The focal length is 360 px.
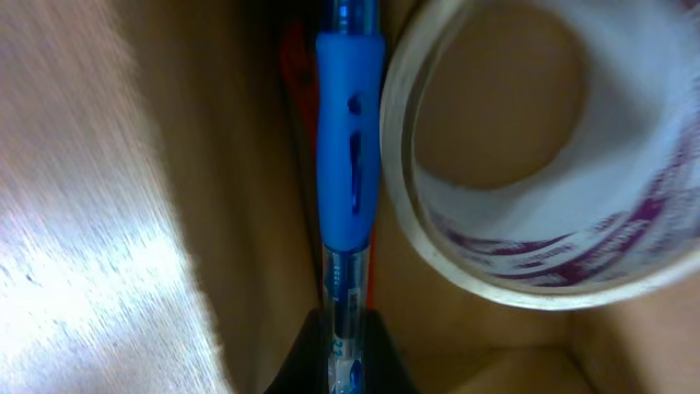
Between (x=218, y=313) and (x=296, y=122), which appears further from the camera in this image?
(x=218, y=313)

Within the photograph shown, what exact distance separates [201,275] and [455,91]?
15.4 cm

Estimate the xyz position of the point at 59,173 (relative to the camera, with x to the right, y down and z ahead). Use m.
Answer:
(-0.140, -0.011, 0.171)

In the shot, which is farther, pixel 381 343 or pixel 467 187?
pixel 467 187

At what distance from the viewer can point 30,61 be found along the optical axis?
0.151 meters

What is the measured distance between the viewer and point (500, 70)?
0.138m

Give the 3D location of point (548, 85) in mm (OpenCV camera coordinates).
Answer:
(79, -43, 138)

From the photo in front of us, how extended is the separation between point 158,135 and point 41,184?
0.233ft

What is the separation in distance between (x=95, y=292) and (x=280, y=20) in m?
0.181

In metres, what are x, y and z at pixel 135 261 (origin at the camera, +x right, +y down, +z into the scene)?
(-0.113, 0.035, 0.189)

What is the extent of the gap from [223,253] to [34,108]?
0.349 ft

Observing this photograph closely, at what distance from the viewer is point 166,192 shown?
17.2 centimetres

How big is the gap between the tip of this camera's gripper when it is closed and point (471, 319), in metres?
0.119

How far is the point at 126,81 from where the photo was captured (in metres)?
0.152

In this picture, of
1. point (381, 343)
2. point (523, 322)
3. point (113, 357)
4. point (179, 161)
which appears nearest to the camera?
point (381, 343)

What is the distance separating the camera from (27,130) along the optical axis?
16.3 centimetres

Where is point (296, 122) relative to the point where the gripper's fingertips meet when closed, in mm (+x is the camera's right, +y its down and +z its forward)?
(-20, -65, 51)

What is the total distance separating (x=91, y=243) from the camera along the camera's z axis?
186mm

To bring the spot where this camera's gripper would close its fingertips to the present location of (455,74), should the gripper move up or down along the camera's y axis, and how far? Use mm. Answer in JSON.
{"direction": "up", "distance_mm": 82}

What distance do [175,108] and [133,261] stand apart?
0.298 ft

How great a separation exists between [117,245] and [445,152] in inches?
6.79

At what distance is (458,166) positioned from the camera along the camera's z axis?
0.505 ft

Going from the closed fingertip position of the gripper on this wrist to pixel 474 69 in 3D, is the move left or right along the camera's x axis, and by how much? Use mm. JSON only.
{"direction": "right", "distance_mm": 50}

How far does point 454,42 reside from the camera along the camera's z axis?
0.134 metres

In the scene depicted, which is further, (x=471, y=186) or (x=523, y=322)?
(x=523, y=322)

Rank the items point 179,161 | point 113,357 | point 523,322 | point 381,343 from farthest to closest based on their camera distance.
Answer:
point 113,357 → point 523,322 → point 179,161 → point 381,343

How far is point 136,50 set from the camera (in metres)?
0.146
